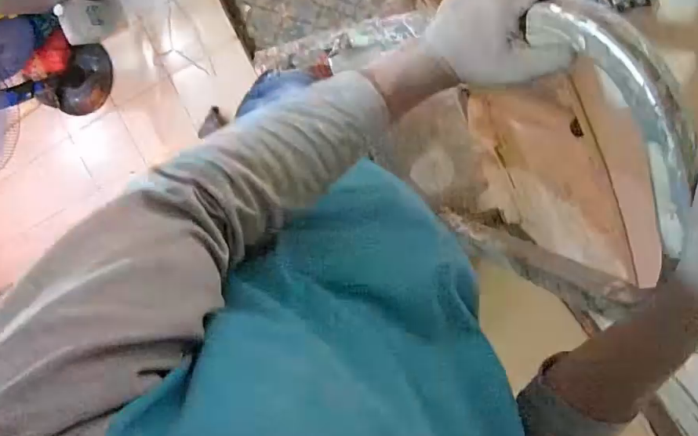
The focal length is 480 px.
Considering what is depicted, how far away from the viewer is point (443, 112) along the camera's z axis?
2.329 feet

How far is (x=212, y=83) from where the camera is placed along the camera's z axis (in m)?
1.838

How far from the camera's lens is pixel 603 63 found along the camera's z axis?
0.777 ft

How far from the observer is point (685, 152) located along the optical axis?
22.0 cm

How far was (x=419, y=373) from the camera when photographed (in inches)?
11.02

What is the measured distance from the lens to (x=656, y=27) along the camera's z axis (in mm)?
572

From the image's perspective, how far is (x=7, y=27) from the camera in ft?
4.456

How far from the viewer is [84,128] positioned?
1.983 metres

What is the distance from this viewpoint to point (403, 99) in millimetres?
327
